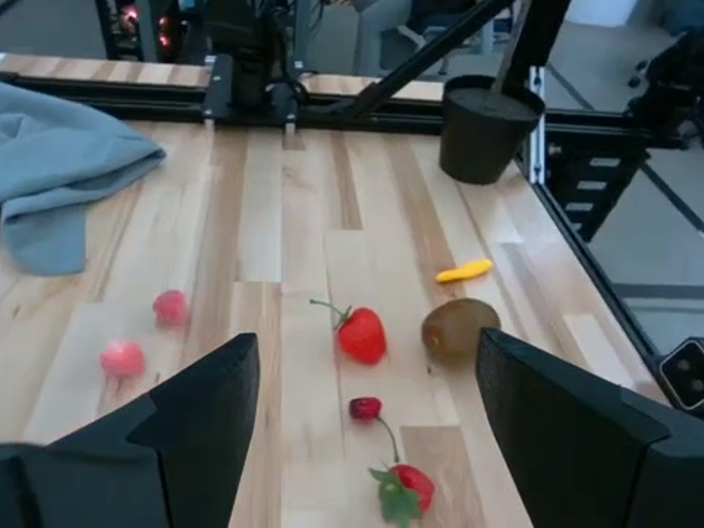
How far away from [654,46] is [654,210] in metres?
2.573

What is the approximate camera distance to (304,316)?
0.421 meters

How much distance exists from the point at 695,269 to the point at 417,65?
6.504 ft

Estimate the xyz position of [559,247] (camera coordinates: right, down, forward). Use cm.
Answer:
(23.2, -1.9, 54.8)

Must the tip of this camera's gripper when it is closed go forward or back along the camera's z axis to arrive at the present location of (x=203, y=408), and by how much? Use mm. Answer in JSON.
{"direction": "back", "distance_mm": 41}

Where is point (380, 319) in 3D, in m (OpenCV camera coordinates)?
(0.025, 0.050, 0.431)

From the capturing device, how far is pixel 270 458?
0.323m

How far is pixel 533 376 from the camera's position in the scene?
8.3 centimetres

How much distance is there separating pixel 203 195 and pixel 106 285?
157mm

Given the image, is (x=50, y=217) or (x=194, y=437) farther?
(x=50, y=217)

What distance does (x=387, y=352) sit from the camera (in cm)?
40.5

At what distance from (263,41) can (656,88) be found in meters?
0.573

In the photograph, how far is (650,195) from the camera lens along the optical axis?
8.112 feet

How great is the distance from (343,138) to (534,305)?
0.342m

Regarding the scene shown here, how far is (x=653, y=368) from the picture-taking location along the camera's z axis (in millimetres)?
430

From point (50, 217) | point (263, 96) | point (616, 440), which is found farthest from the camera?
point (263, 96)

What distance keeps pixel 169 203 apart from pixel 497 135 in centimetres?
38.1

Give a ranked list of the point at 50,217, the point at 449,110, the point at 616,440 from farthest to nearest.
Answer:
the point at 449,110 > the point at 50,217 > the point at 616,440

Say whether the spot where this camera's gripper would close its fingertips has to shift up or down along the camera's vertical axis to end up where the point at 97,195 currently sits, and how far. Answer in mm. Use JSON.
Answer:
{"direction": "up", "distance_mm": 92}

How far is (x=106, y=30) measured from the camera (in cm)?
219.6

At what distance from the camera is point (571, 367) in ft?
0.282

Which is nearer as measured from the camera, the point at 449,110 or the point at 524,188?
the point at 449,110

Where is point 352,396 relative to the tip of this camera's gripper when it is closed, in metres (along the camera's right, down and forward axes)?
(-0.003, 0.083, 0.260)

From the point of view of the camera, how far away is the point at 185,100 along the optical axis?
656 millimetres

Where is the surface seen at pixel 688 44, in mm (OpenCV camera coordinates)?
(455, -297, 672)

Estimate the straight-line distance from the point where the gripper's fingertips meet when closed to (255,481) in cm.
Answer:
24.6
